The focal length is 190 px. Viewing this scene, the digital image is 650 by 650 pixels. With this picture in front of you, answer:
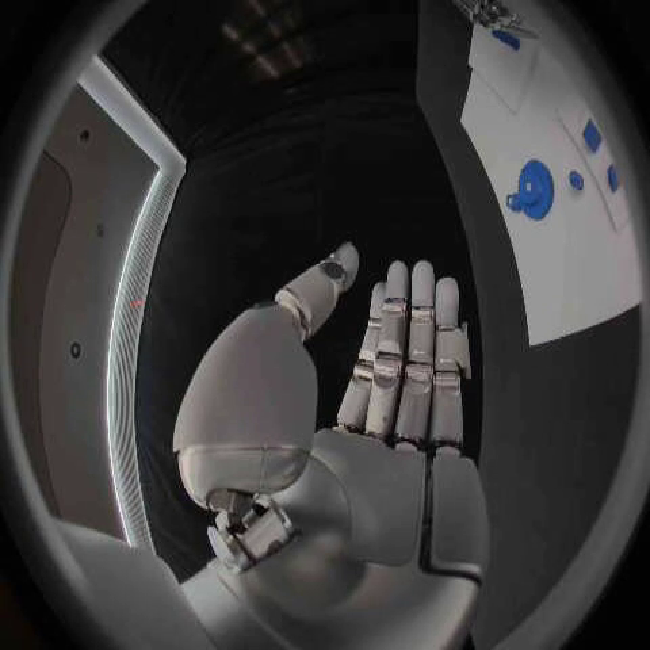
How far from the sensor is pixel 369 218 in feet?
1.524

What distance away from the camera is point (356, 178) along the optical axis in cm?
50.5

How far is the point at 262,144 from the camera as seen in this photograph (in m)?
0.744

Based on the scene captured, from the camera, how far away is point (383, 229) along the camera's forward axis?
44.3 cm

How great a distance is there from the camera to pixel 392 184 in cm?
45.6

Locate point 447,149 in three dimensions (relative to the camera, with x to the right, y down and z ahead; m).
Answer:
(0.306, -0.359, 0.335)

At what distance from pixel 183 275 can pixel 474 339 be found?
1116mm

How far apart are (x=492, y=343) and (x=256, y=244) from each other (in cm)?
69.4

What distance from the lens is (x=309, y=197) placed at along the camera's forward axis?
55.6 centimetres

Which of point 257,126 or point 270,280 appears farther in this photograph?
point 257,126

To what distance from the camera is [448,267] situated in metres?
0.364

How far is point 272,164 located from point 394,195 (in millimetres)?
547

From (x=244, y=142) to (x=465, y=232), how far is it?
1153 mm

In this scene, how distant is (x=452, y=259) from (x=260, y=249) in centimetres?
56.7

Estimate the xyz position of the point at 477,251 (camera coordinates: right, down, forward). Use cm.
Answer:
(30.9, -12.1, 29.9)

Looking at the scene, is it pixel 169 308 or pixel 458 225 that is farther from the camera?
pixel 169 308

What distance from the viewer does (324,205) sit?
528mm

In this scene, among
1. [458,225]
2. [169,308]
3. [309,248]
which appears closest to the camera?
[458,225]

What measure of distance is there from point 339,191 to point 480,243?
1.345ft

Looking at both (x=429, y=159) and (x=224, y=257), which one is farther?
(x=224, y=257)

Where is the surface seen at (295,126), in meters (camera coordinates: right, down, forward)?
(-0.154, -0.756, 0.684)

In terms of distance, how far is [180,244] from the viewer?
81.0cm

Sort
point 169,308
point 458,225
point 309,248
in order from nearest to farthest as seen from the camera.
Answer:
point 458,225
point 309,248
point 169,308
